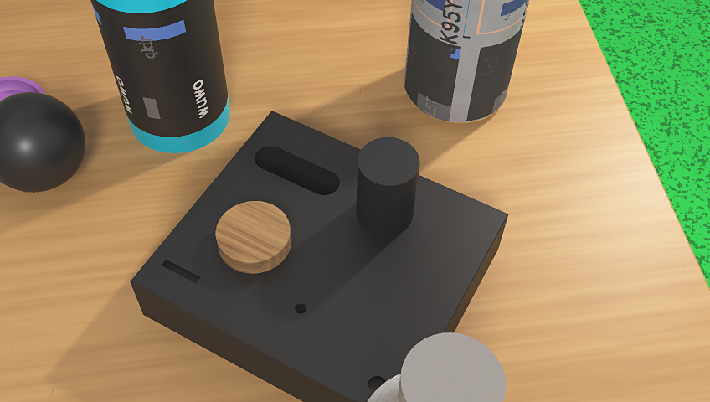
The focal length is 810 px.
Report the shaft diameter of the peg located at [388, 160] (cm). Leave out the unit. 3.0
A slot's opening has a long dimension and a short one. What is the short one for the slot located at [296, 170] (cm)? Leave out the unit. 1.7
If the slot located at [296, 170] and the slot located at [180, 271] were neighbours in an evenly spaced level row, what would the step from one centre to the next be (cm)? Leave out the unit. 8.4
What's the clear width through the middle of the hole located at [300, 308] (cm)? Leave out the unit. 0.6
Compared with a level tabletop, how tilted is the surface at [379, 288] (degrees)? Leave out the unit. 0
